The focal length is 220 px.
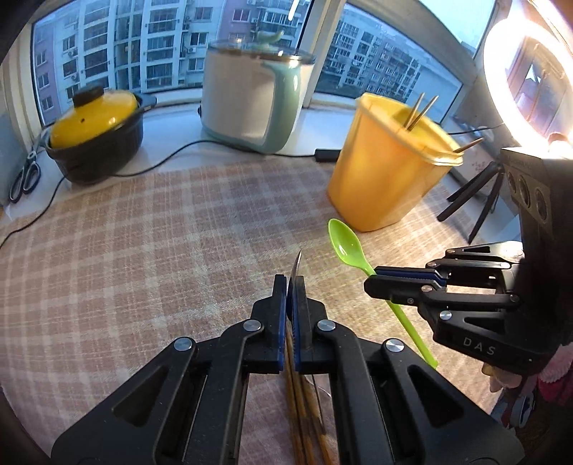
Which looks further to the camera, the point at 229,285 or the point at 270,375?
the point at 229,285

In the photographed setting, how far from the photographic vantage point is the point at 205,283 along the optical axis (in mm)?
185

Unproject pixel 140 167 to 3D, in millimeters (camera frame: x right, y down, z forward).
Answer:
(-202, -82, 248)

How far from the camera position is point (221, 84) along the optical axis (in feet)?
0.80

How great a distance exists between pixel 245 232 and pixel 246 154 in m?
0.14

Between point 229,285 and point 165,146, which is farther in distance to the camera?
point 165,146

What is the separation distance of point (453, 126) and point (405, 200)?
0.47 m

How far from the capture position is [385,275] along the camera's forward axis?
0.15m

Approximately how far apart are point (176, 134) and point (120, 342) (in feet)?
1.02

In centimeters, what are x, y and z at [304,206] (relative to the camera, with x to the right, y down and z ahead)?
(2.2, -2.4, 27.1)

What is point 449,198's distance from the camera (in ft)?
1.29

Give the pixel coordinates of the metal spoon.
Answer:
[297, 267]

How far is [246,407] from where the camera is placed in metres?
0.13

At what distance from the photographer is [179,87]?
36.8 cm

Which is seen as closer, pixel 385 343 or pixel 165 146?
pixel 385 343

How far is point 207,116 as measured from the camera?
294 mm

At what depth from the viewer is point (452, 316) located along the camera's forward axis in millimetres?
83

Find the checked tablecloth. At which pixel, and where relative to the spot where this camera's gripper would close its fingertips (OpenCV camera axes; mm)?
(143, 250), offset (-141, -11, 54)

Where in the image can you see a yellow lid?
[94, 120]

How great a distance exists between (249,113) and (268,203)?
5.06 inches
